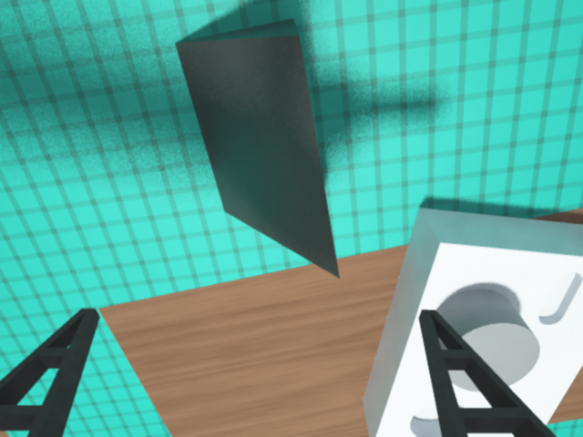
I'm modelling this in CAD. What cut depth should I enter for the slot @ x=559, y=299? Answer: 0.007 metres
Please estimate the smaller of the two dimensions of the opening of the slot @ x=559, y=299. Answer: 0.015 metres
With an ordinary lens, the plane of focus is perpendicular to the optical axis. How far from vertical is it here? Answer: 62°
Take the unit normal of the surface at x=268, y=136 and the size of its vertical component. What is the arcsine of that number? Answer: 35°
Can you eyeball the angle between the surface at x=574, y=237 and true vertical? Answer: 0°
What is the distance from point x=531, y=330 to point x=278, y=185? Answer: 0.180 metres
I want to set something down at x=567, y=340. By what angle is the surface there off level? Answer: 0°
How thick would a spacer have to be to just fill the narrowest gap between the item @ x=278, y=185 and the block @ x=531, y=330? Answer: 0.059 metres
